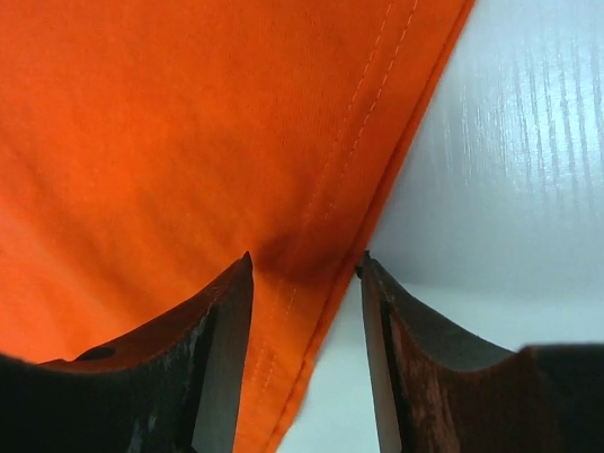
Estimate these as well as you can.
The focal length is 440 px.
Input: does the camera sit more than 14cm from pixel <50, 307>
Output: Yes.
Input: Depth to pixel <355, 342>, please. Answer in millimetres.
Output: 168mm.
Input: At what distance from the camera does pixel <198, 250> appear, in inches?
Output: 6.7in.
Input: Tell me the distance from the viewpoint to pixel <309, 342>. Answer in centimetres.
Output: 17.6cm.
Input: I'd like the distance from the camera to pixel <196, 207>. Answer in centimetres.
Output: 16.2cm.
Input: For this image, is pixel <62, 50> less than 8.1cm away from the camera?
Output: No.
